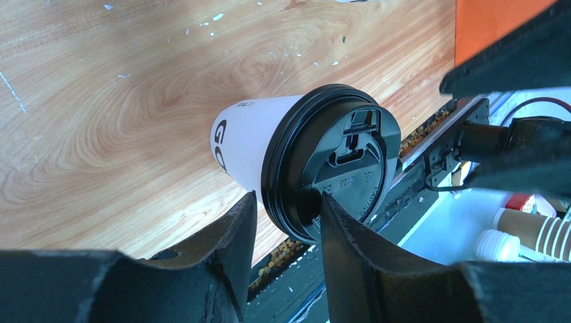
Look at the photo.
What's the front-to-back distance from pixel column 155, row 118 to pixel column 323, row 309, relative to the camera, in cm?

About 15.5 centimetres

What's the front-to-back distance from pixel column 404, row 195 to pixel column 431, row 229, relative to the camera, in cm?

About 7.6 centimetres

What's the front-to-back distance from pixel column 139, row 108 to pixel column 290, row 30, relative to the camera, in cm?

About 5.6 centimetres

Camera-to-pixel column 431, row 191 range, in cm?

About 46.0 centimetres

